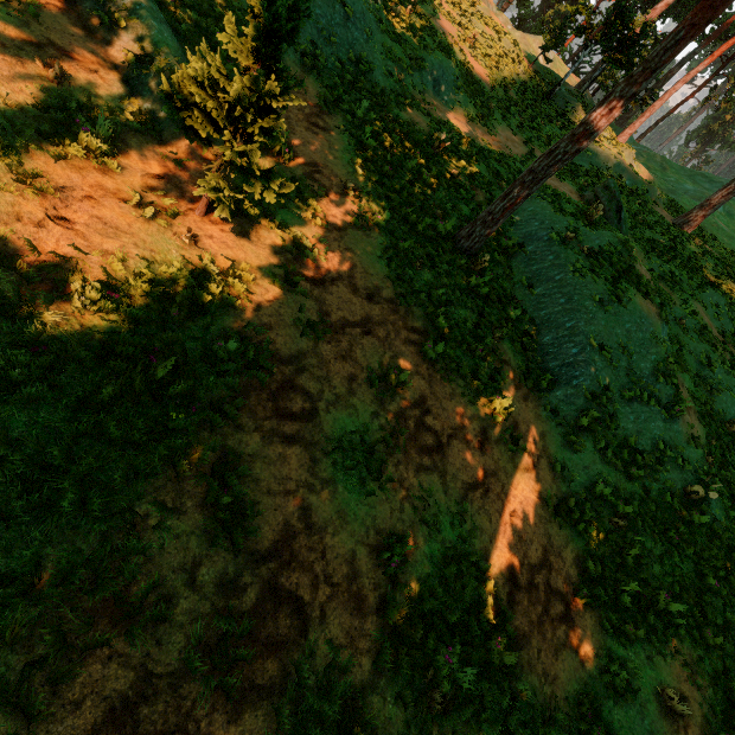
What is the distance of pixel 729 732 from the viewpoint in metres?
7.60

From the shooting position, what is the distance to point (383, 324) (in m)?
8.67

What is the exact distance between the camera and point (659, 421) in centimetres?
1119

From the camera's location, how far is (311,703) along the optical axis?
4.47 meters

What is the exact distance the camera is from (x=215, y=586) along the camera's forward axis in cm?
438

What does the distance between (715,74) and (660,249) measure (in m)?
52.0

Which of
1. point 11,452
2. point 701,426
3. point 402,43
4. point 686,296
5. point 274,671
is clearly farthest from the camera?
point 686,296

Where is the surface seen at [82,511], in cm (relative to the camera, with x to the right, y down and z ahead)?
(-294, 148, 394)

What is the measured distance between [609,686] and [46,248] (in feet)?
39.1

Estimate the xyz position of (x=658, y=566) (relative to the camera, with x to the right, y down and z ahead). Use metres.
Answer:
(7.19, 4.90, 9.29)

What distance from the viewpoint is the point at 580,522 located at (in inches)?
353

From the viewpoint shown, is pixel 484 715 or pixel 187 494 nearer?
pixel 187 494

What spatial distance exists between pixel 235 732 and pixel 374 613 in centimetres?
210

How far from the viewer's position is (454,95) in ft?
56.9

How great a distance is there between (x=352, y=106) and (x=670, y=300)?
14.3 m

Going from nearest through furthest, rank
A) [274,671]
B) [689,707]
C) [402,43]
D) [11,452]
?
[11,452] → [274,671] → [689,707] → [402,43]

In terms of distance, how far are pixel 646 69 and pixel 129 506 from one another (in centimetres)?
1234

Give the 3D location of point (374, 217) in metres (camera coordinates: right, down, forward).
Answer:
(0.18, -3.96, 10.02)

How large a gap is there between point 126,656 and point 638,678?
30.4ft

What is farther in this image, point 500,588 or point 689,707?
point 689,707

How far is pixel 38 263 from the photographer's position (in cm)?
487

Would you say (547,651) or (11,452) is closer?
(11,452)

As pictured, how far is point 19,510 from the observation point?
3628mm
